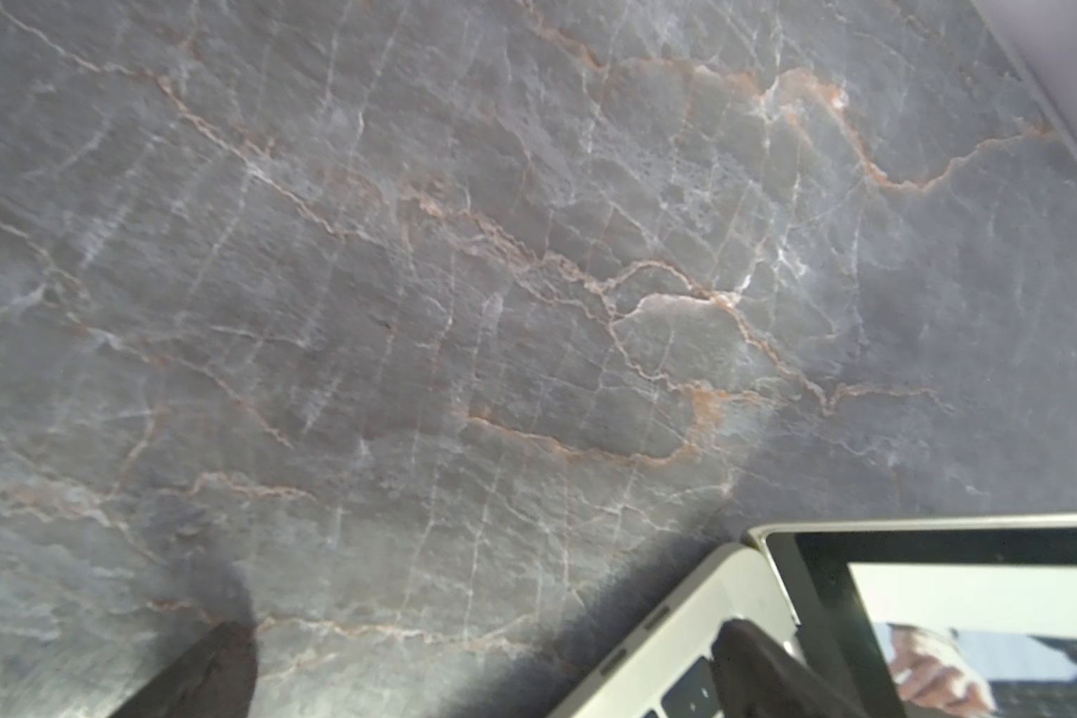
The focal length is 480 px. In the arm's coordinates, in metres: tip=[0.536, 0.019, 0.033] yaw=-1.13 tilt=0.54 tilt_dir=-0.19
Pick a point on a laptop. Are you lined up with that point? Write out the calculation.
Laptop: pixel (974, 627)
Where the gripper would land: (450, 610)
Error right in the image ≈ 0.099 m
Error up in the image ≈ 0.002 m
Image right, in the arm's axes = (cos(yaw), sin(yaw)) = (cos(-1.13), sin(-1.13)) = (0.427, -0.904)
Image up, in the arm's axes = (-sin(yaw), cos(yaw)) = (0.904, 0.427)
Move = error right × image right + error up × image up = 0.099 × (0.427, -0.904) + 0.002 × (0.904, 0.427) = (0.044, -0.089) m
New position = tip + move = (0.536, 0.019) + (0.044, -0.089) = (0.580, -0.070) m
Distance to move = √(0.044² + (-0.089)²) = 0.099 m
Lined up (within 0.02 m)? 0.099 ≥ 0.02, so no
